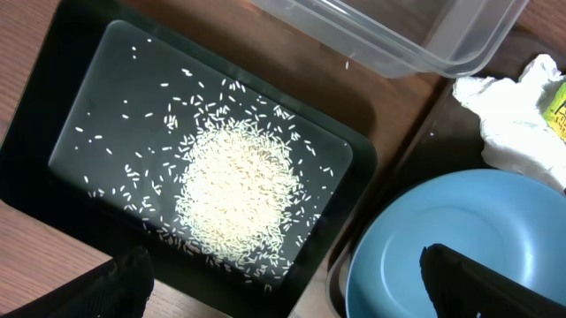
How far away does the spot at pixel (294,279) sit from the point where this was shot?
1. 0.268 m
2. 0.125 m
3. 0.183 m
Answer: 1
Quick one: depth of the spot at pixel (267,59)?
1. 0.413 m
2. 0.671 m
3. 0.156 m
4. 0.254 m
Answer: 4
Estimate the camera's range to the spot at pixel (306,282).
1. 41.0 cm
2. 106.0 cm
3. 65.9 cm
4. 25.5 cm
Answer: 4
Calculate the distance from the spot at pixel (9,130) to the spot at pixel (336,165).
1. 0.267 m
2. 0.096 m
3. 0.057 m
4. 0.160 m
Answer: 1
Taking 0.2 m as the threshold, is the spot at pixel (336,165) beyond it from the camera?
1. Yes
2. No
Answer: 1
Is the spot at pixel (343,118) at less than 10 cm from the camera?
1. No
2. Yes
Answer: 1
